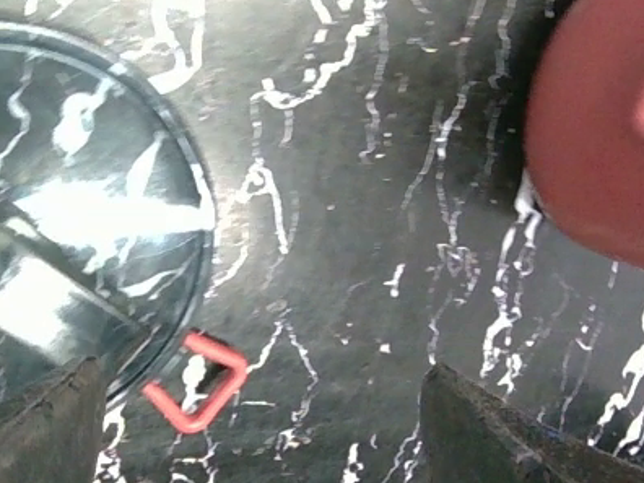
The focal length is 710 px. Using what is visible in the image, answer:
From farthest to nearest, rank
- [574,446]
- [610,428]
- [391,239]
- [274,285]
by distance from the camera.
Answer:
[610,428], [391,239], [274,285], [574,446]

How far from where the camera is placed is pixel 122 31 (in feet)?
0.739

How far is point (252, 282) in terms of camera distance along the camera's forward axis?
0.283m

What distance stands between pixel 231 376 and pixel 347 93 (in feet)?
0.398

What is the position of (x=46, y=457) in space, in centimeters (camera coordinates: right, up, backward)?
(-4.3, -3.4, -10.6)

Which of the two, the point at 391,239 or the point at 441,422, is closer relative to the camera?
the point at 441,422

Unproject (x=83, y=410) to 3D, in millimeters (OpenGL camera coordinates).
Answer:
(-45, -32, -128)

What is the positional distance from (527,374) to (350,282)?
151 mm

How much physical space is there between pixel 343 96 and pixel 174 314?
10.7cm

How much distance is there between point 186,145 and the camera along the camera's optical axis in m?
0.246

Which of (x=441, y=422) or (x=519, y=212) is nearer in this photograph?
(x=441, y=422)

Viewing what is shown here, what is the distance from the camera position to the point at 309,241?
0.957 feet

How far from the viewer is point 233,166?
0.262 metres

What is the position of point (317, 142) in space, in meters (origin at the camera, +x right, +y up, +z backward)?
(-0.002, 0.038, -0.278)

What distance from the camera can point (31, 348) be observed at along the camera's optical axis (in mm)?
190

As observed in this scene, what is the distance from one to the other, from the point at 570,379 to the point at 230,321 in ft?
0.787

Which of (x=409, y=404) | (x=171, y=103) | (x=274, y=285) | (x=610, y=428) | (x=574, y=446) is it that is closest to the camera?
(x=574, y=446)

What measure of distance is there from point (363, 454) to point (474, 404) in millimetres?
253

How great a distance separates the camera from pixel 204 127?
25.1cm

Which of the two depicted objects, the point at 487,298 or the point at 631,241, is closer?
the point at 631,241

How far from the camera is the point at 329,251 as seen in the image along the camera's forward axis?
0.981ft

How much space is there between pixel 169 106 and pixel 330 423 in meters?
0.172

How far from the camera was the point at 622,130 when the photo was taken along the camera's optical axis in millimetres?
269
